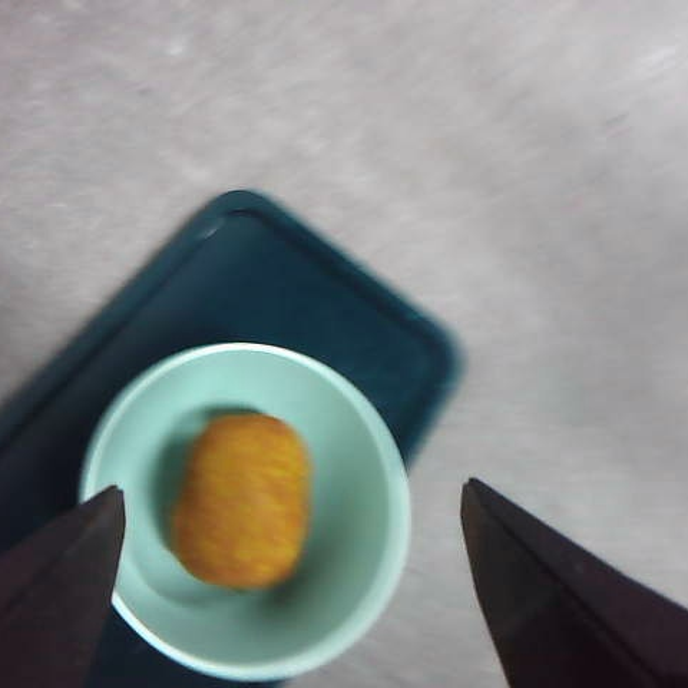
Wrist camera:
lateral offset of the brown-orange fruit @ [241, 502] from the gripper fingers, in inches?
Best guess: 0.9 inches left.
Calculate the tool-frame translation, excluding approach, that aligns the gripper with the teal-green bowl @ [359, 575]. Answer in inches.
The gripper should go 0.9 inches right and 4.1 inches down.
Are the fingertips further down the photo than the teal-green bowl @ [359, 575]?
No.
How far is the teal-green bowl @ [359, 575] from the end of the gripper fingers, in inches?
Roughly 5.9 inches.
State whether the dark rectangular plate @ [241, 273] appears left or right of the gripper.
My answer: left.
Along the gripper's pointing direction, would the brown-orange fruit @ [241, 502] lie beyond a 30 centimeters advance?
No
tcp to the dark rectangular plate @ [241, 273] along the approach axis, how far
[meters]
Approximately 0.229 meters.
